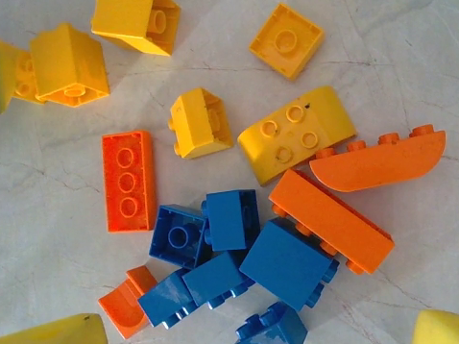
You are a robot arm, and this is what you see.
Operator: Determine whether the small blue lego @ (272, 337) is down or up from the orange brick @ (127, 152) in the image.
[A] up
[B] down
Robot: B
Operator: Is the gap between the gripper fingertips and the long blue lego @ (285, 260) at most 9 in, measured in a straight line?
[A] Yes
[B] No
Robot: A
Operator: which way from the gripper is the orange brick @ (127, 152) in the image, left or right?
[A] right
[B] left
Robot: B
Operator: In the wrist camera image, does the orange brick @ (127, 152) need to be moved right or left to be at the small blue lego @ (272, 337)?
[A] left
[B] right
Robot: B
